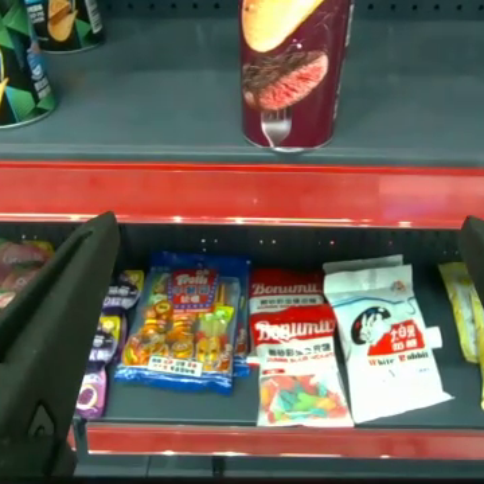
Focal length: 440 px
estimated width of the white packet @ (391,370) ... 4.8 in
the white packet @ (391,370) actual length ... 8.3 in
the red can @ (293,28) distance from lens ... 9.2 in
